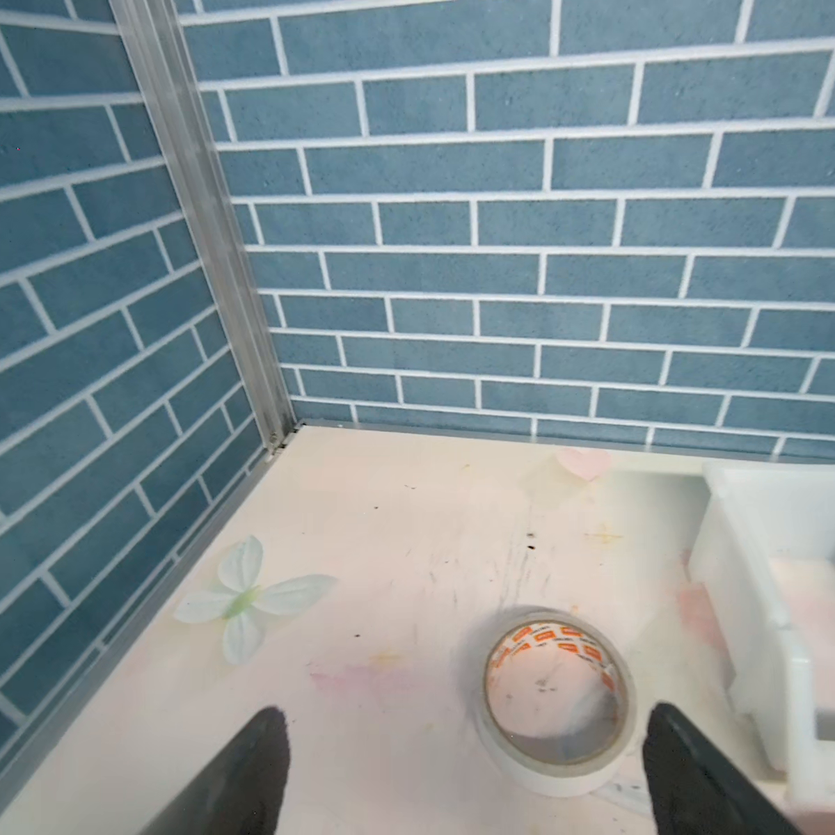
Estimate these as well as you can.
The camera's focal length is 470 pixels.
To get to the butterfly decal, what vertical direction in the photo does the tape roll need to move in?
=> up
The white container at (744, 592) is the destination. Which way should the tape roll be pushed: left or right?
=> right
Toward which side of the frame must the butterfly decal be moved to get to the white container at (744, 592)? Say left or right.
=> right
